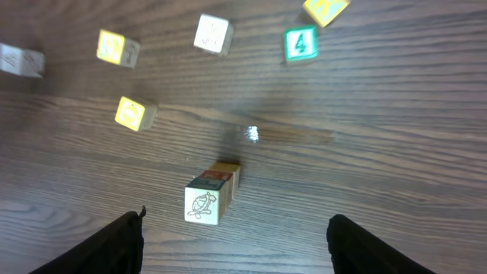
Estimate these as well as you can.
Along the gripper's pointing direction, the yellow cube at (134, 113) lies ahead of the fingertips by 0.18m.
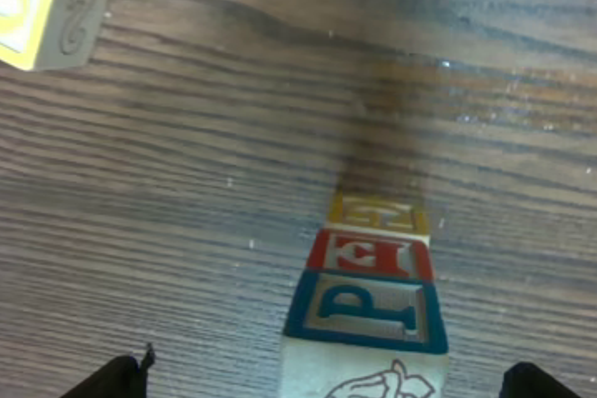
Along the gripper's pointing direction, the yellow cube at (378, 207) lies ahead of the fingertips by 0.08m.
